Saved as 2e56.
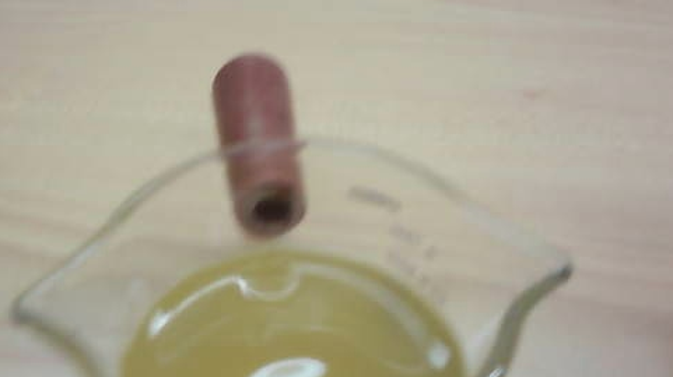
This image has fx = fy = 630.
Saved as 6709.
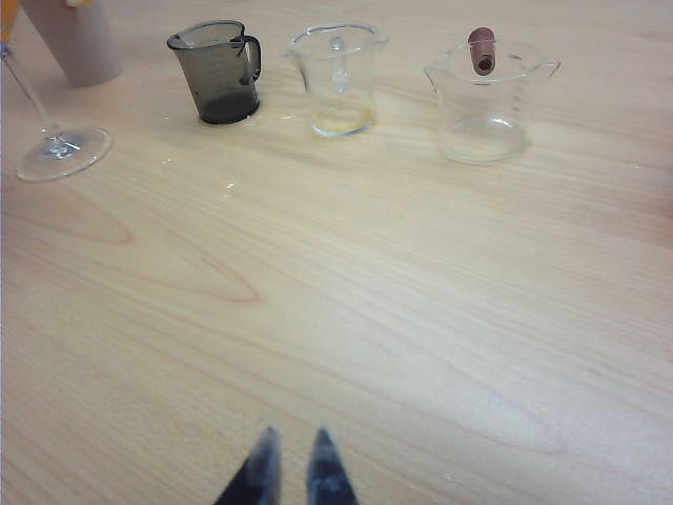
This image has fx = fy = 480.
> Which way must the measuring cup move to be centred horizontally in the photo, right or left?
right
